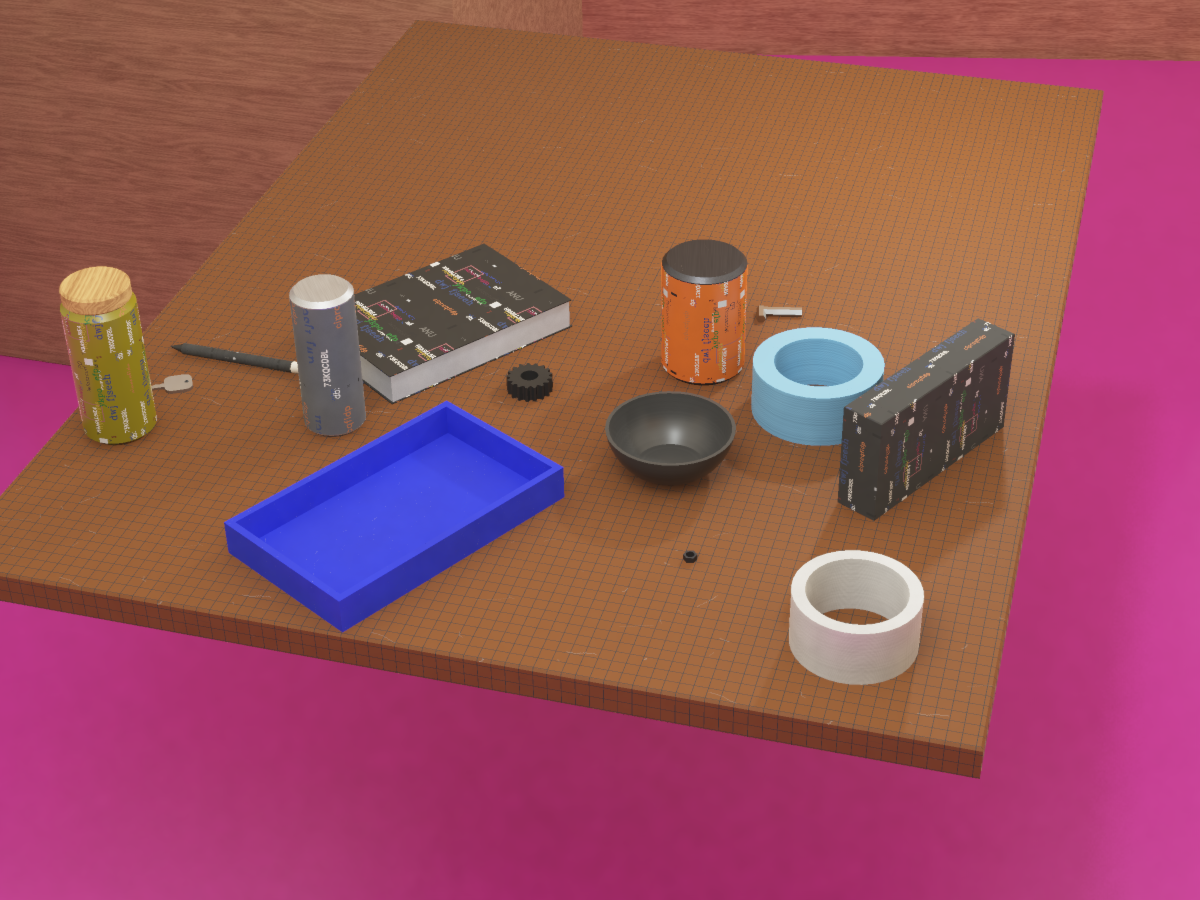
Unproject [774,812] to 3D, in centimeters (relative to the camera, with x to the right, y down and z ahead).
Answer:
(19.3, 40.1, 223.6)

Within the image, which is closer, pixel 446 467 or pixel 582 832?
pixel 446 467

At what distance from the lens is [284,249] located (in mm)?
1992

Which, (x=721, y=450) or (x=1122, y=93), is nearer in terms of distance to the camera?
(x=721, y=450)

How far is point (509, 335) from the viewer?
1.821 meters

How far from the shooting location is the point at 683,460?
1684mm

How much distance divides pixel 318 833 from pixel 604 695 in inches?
33.22

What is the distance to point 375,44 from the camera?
2.548 meters

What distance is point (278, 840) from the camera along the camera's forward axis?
221.3 cm

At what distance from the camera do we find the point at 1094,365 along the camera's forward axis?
9.723 ft

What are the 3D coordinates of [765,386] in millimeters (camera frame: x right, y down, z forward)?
(139, -53, 1702)

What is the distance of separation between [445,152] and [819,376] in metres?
0.581

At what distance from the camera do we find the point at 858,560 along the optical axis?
59.20 inches

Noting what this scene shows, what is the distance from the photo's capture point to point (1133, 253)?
3.229 metres

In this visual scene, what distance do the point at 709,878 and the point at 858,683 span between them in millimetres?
759

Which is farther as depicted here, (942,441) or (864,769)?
(864,769)

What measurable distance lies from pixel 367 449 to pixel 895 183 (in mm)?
709
